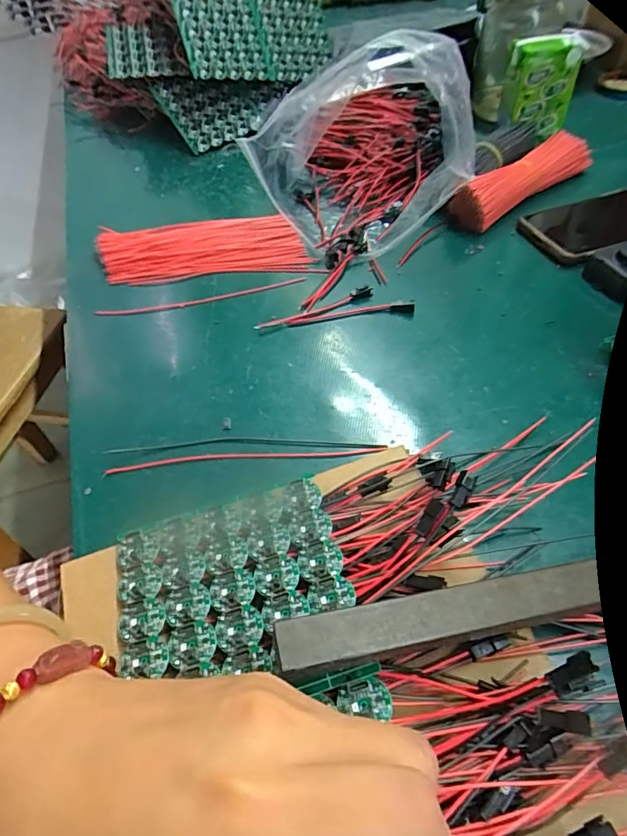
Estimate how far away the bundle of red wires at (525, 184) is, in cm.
48.5
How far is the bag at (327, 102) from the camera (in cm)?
47.3
